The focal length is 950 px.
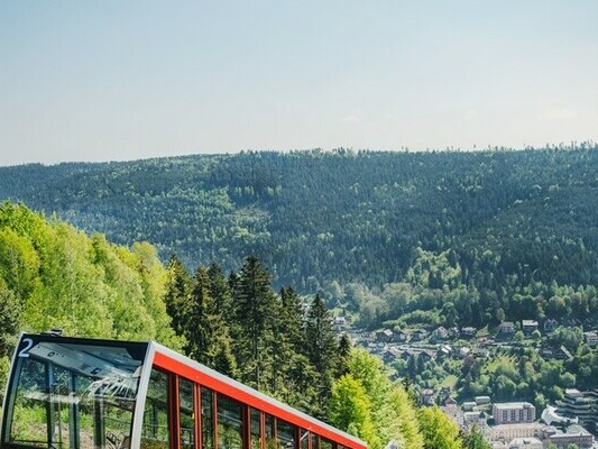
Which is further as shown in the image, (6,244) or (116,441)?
(6,244)

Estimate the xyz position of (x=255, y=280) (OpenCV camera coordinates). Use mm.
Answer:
(-2379, 3020, 51451)

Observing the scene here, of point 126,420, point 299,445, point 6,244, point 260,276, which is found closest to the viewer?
point 126,420

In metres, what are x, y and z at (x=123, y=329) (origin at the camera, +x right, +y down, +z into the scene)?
(-8.08, 4.84, 43.70)

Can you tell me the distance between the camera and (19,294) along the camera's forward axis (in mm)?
37121

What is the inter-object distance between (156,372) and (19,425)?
2569 millimetres

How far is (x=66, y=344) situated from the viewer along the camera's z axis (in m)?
14.8

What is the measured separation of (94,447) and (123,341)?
5.46ft

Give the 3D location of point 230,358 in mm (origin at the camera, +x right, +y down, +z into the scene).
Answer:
(-3422, 6705, 47331)

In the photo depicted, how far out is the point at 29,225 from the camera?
138 feet

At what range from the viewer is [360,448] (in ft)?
79.9

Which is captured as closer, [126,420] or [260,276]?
[126,420]

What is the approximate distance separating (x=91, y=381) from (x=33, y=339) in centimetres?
135

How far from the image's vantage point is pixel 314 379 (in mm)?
54590

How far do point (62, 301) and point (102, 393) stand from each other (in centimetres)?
2474

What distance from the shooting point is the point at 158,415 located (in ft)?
47.3

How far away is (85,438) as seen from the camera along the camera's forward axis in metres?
14.5

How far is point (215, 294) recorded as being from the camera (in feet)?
177

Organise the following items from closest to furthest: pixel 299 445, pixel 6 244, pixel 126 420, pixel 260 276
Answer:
pixel 126 420
pixel 299 445
pixel 6 244
pixel 260 276

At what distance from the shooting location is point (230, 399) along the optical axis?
1652 centimetres

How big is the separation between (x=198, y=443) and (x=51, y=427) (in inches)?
93.4

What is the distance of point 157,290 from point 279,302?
726cm

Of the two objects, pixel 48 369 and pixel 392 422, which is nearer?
pixel 48 369
